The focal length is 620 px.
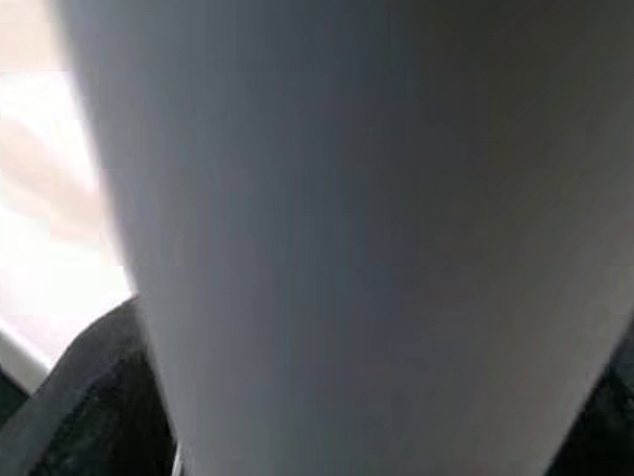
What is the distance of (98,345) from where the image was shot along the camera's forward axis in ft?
0.228

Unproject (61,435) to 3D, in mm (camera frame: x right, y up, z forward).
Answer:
(-25, -19, 59)

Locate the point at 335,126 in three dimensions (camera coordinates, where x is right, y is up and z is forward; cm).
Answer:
(0.1, 0.8, 4.5)

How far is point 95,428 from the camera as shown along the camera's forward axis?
61 mm

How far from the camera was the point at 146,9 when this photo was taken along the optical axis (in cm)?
4.5

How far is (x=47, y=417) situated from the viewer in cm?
6.1

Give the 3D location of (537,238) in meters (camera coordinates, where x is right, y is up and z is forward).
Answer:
(0.017, 0.000, 0.049)

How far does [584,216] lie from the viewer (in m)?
0.049

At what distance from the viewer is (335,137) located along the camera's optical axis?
0.045 m

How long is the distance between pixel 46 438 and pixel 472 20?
53mm

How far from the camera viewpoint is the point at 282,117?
0.045 metres

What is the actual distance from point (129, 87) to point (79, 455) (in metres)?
0.036

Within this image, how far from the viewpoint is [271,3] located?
4.2cm

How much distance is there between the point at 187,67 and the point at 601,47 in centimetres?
2.9

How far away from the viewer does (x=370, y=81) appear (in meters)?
0.043

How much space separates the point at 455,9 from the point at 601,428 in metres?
0.047
